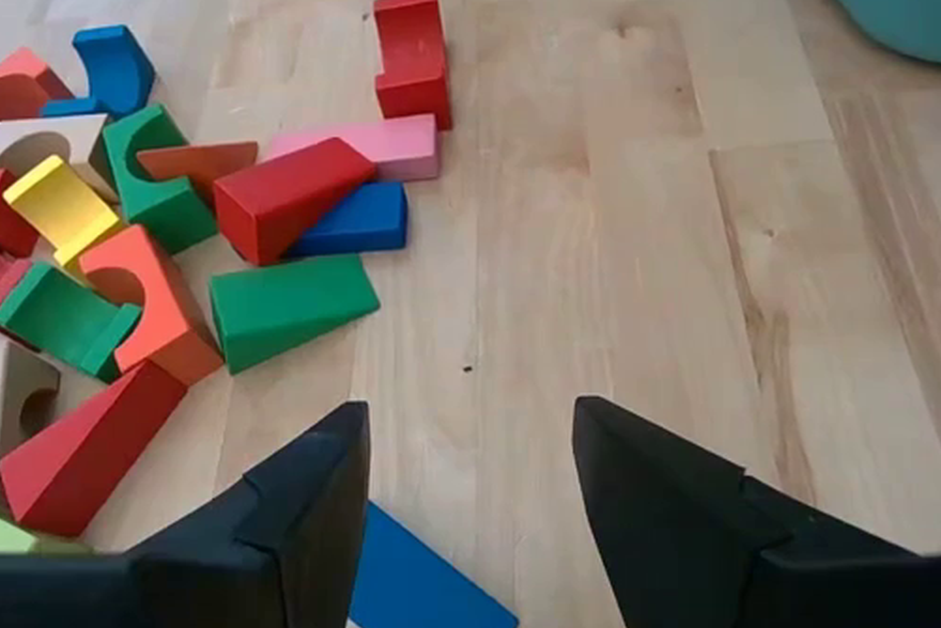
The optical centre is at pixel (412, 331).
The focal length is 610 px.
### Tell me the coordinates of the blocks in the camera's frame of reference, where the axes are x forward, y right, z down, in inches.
[9.4, -4.4, -1.4]

